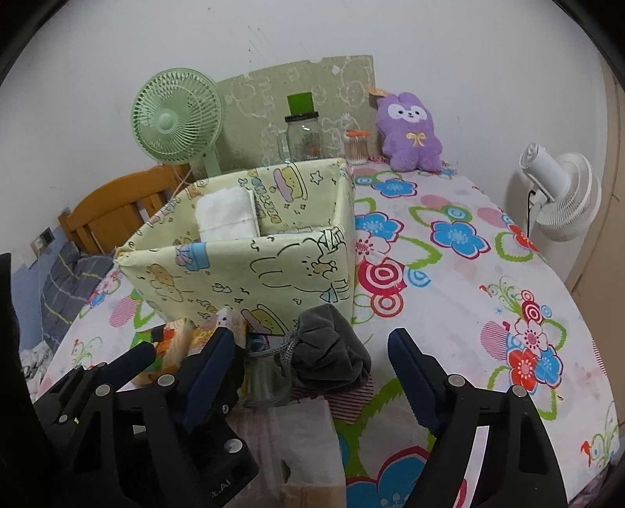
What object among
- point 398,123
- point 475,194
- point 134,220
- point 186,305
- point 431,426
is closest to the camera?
point 431,426

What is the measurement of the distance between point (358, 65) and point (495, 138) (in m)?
0.442

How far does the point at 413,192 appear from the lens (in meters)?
0.366

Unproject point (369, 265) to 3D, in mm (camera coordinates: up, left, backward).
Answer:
(2, -61, -245)

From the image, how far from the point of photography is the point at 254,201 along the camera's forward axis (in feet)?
0.855

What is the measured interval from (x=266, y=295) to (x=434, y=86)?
0.652 metres

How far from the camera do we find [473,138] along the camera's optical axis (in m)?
0.492

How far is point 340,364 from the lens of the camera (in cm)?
12.3

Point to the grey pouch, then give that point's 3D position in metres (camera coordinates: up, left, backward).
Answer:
(328, 348), at (-0.044, -0.010, -0.126)

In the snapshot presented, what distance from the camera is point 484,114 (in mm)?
435

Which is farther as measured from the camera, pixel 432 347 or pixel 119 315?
pixel 119 315

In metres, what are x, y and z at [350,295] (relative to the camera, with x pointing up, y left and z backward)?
(-0.018, -0.026, -0.156)

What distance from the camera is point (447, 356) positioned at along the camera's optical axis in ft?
0.500

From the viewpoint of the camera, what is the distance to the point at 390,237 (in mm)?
279

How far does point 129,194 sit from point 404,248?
0.886 meters

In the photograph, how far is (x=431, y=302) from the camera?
0.638 ft

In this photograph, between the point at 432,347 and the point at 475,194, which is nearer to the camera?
the point at 432,347

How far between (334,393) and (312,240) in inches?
3.97
